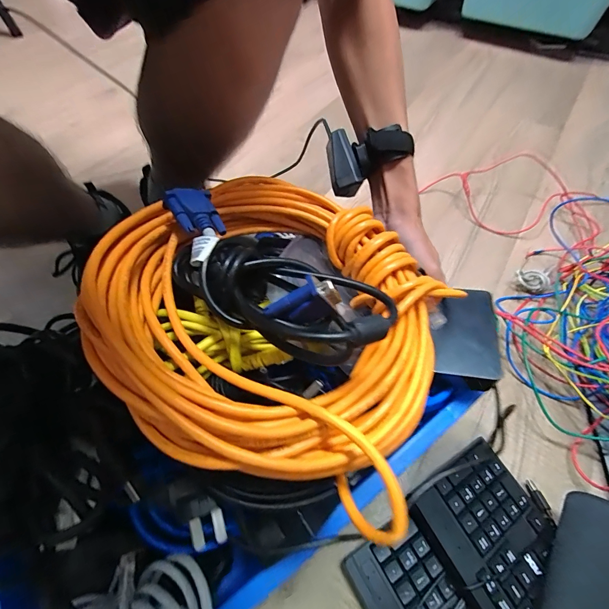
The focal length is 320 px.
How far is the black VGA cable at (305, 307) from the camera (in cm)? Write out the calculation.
Opposite edges: (163, 202), (397, 319)
Real span ≈ 16.2 cm
Span in the image = √((397 - 163)² + (319 - 202)²) = 262 px
Distance = focal length × real span / span in the image = 320 × 16.2 / 262 = 19.8 cm
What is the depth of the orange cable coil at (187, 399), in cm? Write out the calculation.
Opposite edges: (89, 257), (427, 399)
Real span ≈ 25.3 cm
Span in the image = √((427 - 89)² + (399 - 257)²) = 367 px
Distance = focal length × real span / span in the image = 320 × 25.3 / 367 = 22.1 cm
